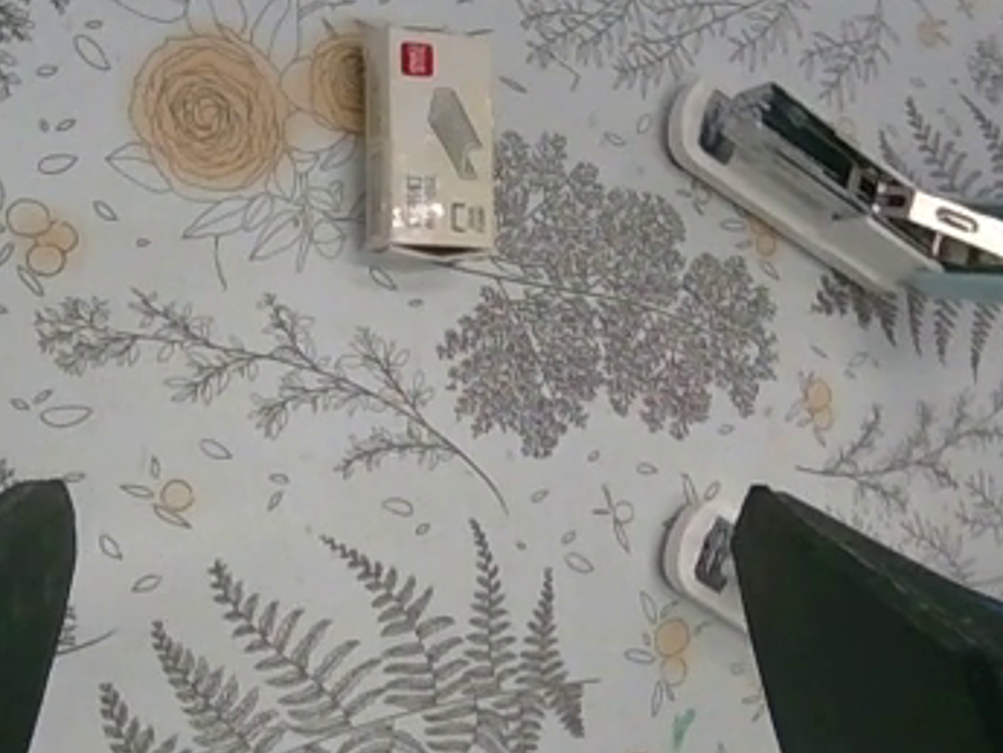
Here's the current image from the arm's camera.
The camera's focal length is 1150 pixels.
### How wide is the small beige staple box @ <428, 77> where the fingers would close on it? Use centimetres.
About 3.2 cm

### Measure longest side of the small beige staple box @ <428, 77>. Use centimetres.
About 5.7 cm

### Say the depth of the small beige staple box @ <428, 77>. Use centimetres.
About 28.4 cm

